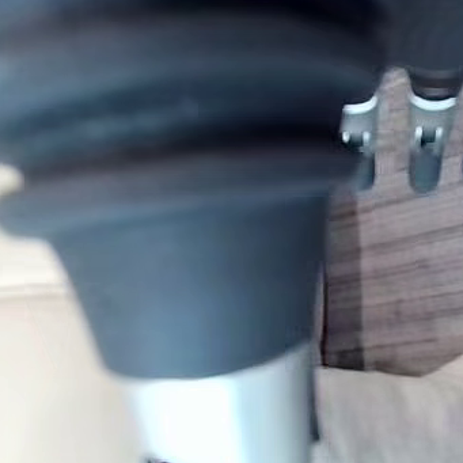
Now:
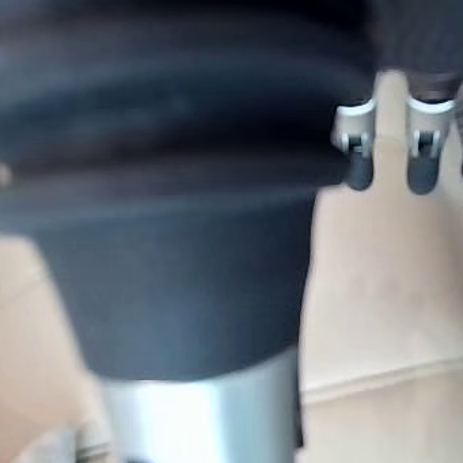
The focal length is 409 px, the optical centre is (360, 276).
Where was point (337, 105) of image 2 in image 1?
on the gripper
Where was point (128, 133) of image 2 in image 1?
on the gripper
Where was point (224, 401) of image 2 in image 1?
on the gripper
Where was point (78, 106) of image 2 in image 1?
on the gripper
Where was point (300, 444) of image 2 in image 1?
on the gripper
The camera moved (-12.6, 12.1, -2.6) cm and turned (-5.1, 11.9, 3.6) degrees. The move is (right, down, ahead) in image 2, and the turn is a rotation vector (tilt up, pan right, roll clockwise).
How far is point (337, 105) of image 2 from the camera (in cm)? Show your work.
Match in image 1: it moves with the camera, so can't triangulate
Depth ≈ 5.6 cm
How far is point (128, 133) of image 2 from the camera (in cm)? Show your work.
Match in image 1: it moves with the camera, so can't triangulate
Depth ≈ 4.4 cm
